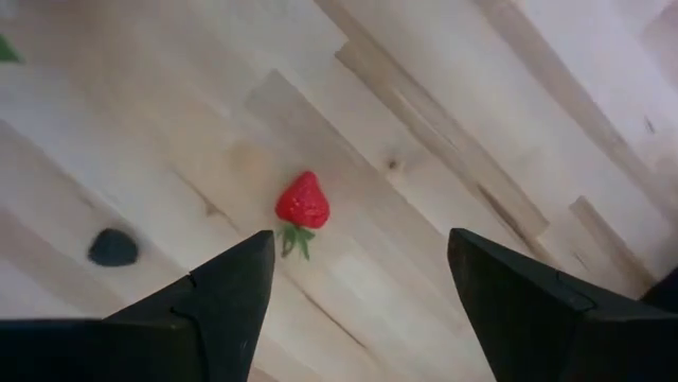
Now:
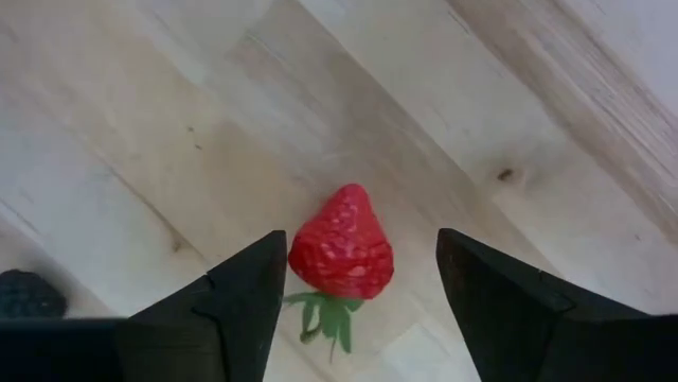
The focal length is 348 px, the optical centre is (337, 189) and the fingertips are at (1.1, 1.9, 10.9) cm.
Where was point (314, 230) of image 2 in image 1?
[289, 194]
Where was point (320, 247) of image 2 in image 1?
[292, 201]
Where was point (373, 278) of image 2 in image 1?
[318, 216]
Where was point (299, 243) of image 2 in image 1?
[285, 198]
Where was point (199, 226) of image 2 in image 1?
[225, 200]
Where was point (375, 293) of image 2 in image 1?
[320, 225]
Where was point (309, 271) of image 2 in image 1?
[286, 213]
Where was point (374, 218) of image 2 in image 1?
[322, 186]
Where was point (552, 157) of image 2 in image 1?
[416, 156]
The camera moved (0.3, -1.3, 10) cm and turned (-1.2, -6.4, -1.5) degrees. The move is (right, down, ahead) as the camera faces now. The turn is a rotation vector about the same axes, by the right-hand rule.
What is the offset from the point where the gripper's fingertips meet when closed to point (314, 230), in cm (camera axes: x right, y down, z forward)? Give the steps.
In image 1: (289, 194)
Lens distortion: small
Corrected for the turn = (289, 194) rotated by (1.2, 6.4, 1.5) degrees = (328, 186)
Parallax in y = 186 - 230 = -44 px
Pixels from centre = 186 - 189 = -3 px
Depth = (focal length * move down - pixels from centre * move ahead) / parallax = (348 * (-1.3) - (-3) * 10) / (-44) = (-452.4 - (-30)) / (-44) = -422.4 / (-44) = 9.6 cm
Right of the camera = (x - centre x) * depth / focal length = (314 - 337) * 9.6 / 348 = -0.6 cm
Down from the camera = (y - centre y) * depth / focal length = (230 - 189) * 9.6 / 348 = 1.1 cm
From the fingertips = (right, down, depth) - fingertips = (-0.6, 1.1, 9.6) - (1.1, 1.9, 10.9) = (-1.7, -0.8, -1.3) cm
Between the fingers? maybe
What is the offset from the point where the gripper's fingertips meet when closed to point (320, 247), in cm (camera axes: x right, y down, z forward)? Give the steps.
In image 1: (292, 201)
Lens distortion: small
Corrected for the turn = (292, 201) rotated by (1.2, 6.4, 1.5) degrees = (331, 193)
Parallax in y = 193 - 247 = -54 px
Pixels from centre = 193 - 189 = 4 px
Depth = (focal length * move down - pixels from centre * move ahead) / parallax = (348 * (-1.3) - 4 * 10) / (-54) = (-452.4 - 40) / (-54) = -492.4 / (-54) = 9.1 cm
Right of the camera = (x - centre x) * depth / focal length = (320 - 337) * 9.1 / 348 = -0.4 cm
Down from the camera = (y - centre y) * depth / focal length = (247 - 189) * 9.1 / 348 = 1.5 cm
From the fingertips = (right, down, depth) - fingertips = (-0.4, 1.5, 9.1) - (1.1, 1.9, 10.9) = (-1.5, -0.4, -1.8) cm
Between the fingers? yes
